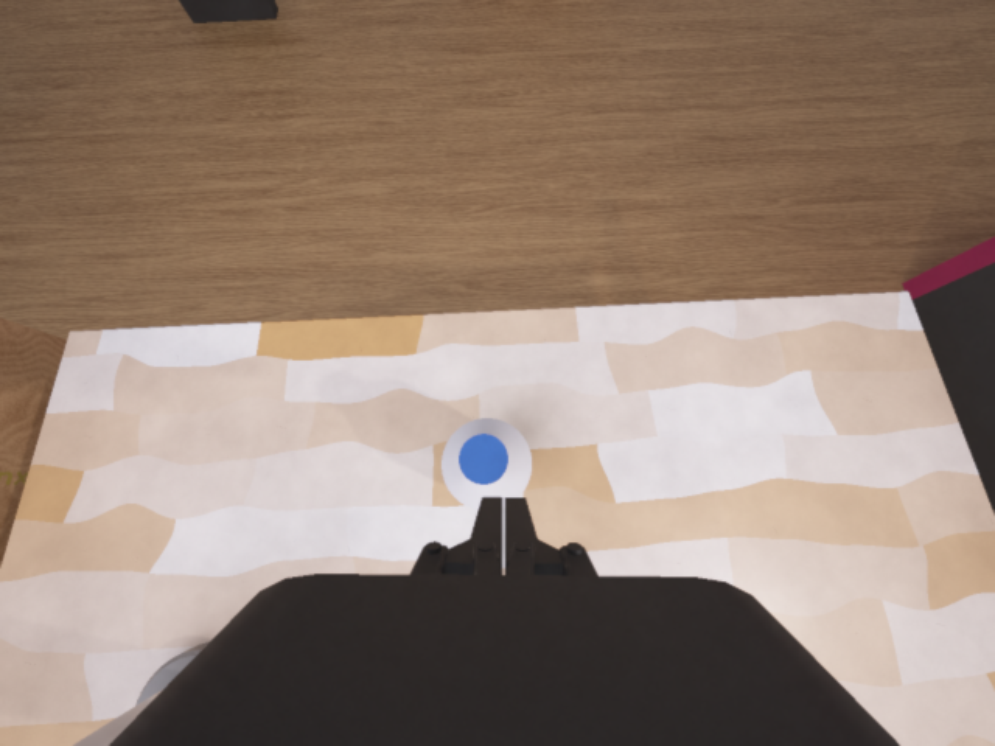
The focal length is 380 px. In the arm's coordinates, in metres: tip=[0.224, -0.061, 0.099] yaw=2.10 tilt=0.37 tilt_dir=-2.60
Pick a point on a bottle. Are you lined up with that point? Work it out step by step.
Bottle: at (485, 462)
Going straight down, the gripper lands at: (504, 499)
Error right in the image ≈ -0.012 m
Error up in the image ≈ 0.022 m
Image right, in the arm's axes = (cos(yaw), sin(yaw)) = (cos(2.10), sin(2.10)) = (-0.505, 0.863)
Image up, in the arm's axes = (-sin(yaw), cos(yaw)) = (-0.863, -0.505)
Move = error right · image right + error up · image up = -0.012 · (-0.505, 0.863) + 0.022 · (-0.863, -0.505) = (-0.013, -0.021) m
Target = tip + move = (0.224, -0.061) + (-0.013, -0.021) = (0.211, -0.082) m
Distance to move = √((-0.013)² + (-0.021)²) = 0.025 m
Lined up (within 0.02 m)? 0.025 ≥ 0.02, so no
